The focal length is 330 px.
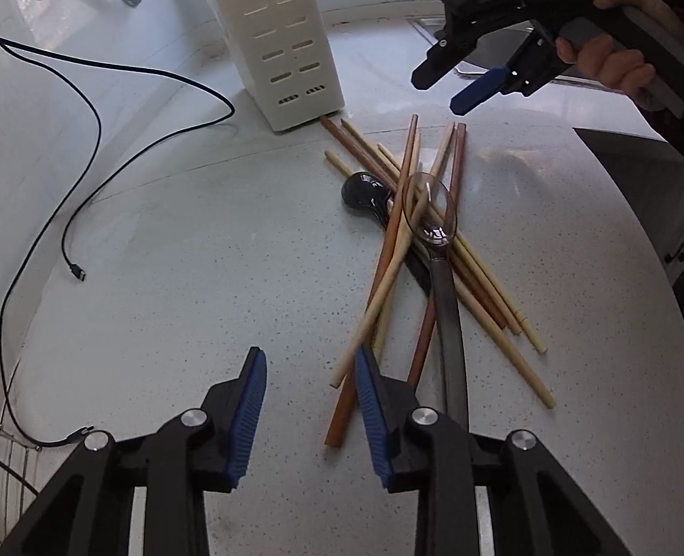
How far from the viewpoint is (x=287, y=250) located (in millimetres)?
214

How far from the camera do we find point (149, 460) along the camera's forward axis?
5.7cm

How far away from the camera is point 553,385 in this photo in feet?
0.441

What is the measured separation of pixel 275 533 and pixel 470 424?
0.342 ft

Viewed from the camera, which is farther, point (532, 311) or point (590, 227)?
point (590, 227)

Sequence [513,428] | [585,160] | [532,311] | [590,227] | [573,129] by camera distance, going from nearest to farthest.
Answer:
[513,428] → [532,311] → [590,227] → [585,160] → [573,129]

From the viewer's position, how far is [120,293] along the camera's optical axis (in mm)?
225

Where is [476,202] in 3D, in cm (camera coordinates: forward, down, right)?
(20.9, -5.1, 9.3)

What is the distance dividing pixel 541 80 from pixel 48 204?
1.697ft

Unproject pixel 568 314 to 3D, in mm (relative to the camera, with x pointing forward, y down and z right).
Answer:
(153, 20, 128)

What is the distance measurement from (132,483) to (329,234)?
0.598 ft

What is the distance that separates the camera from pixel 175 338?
0.191m

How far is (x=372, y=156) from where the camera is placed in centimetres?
25.7

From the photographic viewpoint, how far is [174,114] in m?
0.434

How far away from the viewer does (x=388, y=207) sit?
8.30 inches

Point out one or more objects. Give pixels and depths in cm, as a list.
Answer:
- speckled desk [211,250]: 22.9 cm
- cream utensil holder [278,41]: 22.7 cm

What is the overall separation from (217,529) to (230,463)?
0.342 feet

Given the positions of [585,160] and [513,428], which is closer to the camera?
[513,428]
